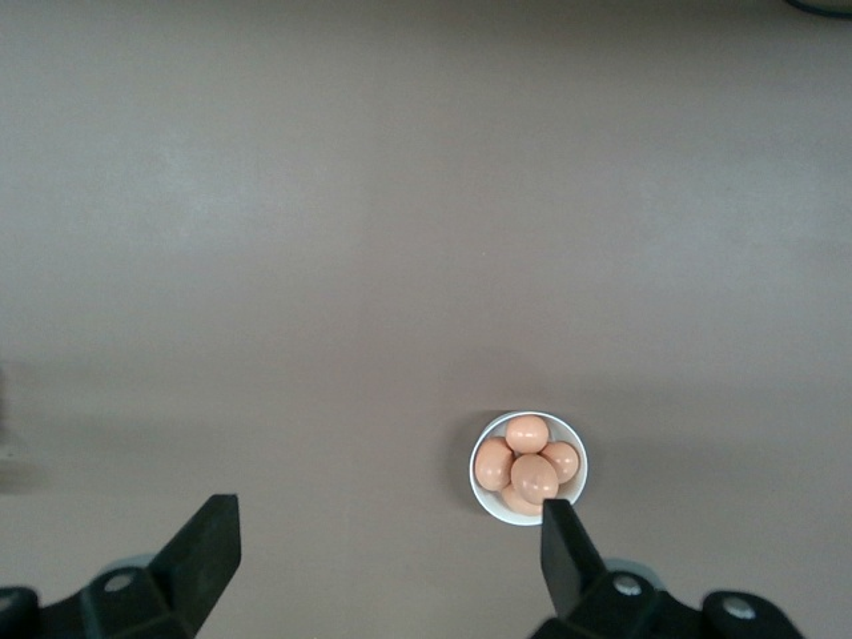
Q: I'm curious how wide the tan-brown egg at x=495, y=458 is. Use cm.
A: Looks like 3.4 centimetres.
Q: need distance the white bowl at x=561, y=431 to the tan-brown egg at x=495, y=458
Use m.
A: About 0.075 metres apart.
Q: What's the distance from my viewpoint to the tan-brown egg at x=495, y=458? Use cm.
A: I'd say 51.3 centimetres.
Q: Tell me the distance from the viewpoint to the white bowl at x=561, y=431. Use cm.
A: Roughly 53.1 centimetres.
